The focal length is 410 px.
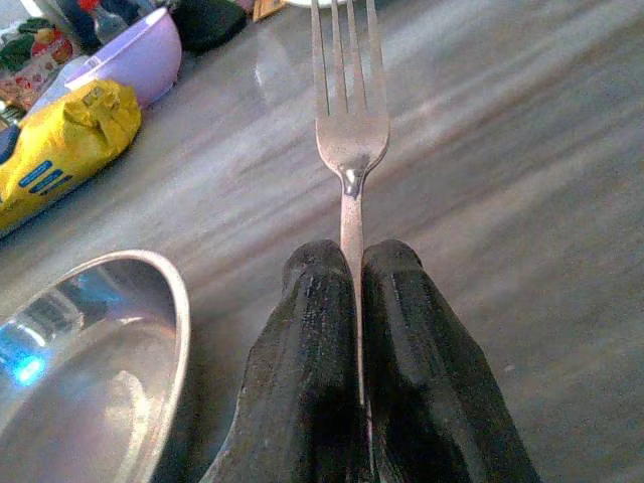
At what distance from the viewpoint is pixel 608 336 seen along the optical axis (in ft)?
0.312

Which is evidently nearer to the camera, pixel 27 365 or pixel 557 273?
pixel 557 273

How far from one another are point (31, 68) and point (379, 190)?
495 mm

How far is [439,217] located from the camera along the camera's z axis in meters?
0.143

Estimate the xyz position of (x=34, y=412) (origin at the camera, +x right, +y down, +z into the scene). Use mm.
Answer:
(-122, 74, 174)

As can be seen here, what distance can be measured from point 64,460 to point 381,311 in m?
0.150

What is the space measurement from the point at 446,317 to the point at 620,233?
7.2 cm

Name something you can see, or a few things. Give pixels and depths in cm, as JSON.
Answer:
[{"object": "slender metal fork", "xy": [349, 132], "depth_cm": 13.9}]

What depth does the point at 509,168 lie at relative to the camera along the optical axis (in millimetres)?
142

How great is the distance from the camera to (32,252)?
1.089 feet

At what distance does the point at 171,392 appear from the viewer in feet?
0.371

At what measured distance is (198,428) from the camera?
0.447 feet

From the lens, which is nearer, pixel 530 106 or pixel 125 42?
pixel 530 106

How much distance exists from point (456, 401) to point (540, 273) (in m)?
0.071

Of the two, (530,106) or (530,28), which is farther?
(530,28)

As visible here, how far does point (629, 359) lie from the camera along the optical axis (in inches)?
3.56

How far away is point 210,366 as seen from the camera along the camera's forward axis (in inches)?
5.99

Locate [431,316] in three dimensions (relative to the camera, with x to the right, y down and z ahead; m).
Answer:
(0.018, 0.013, 0.068)
